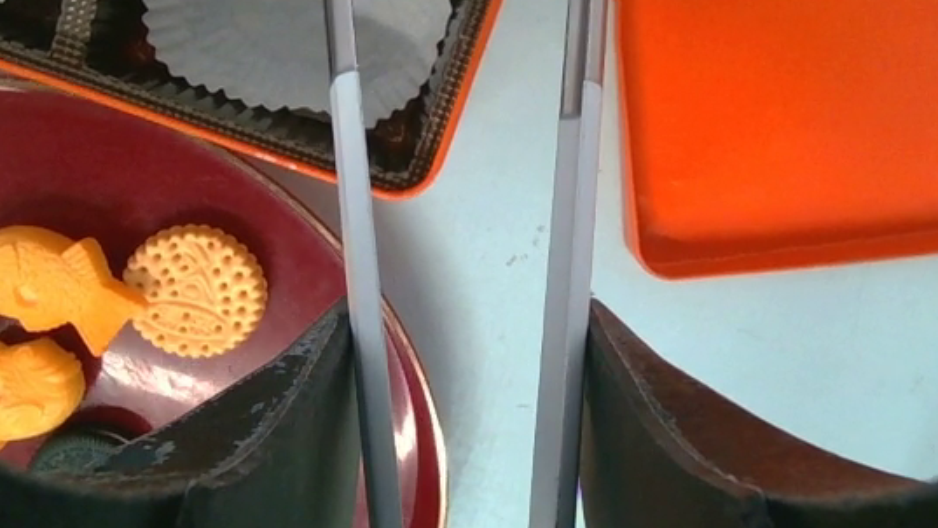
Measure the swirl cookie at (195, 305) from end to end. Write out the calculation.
Real size ≈ 4.7 cm
Edge pixels: (195, 226), (195, 355)
Apparent size = 355 - 226 = 129 px
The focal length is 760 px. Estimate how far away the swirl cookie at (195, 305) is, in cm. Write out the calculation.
Distance = focal length × real size / apparent size = 760 × 4.7 / 129 = 27.7 cm
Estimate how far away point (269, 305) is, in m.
0.274
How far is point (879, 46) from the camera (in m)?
0.272
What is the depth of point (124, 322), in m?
0.271
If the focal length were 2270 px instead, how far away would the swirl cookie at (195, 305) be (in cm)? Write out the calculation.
Distance = focal length × real size / apparent size = 2270 × 4.7 / 129 = 82.7 cm
